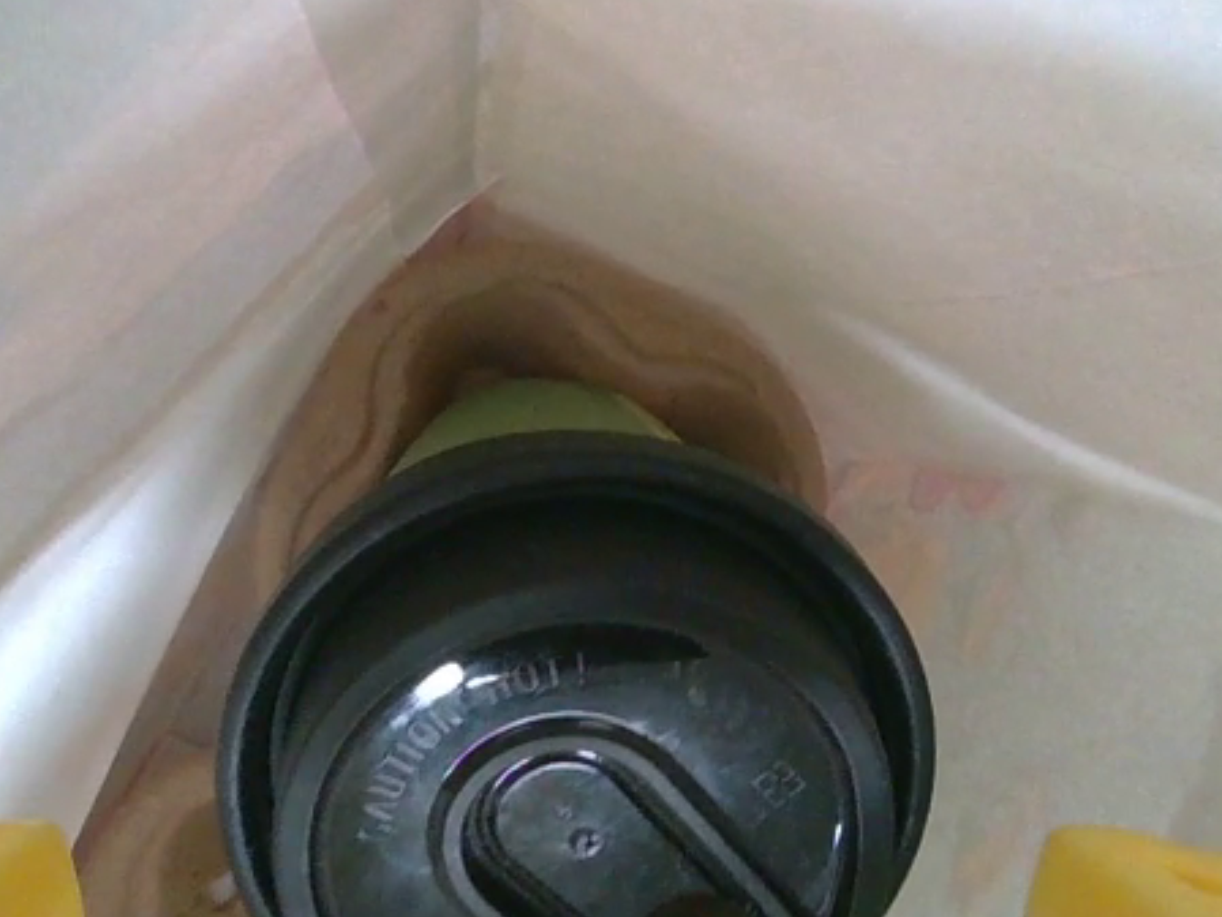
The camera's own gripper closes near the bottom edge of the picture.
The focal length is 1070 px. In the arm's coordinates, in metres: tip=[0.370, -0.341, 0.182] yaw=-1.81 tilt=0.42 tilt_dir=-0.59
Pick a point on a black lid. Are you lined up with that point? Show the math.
Black lid: pixel (578, 763)
Going straight down, the gripper lands at: (522, 792)
Error right in the image ≈ 0.006 m
Error up in the image ≈ 0.004 m
Image right, in the arm's axes = (cos(yaw), sin(yaw)) = (cos(-1.81), sin(-1.81)) = (-0.237, -0.972)
Image up, in the arm's axes = (-sin(yaw), cos(yaw)) = (0.972, -0.237)
Move = error right * image right + error up * image up = 0.006 * (-0.237, -0.972) + 0.004 * (0.972, -0.237) = (0.002, -0.007) m
New position = tip + move = (0.370, -0.341) + (0.002, -0.007) = (0.372, -0.348) m
Length of the move = sqrt(0.002^2 + (-0.007)^2) = 0.007 m
Lined up (within 0.02 m)? 0.007 < 0.02, so yes
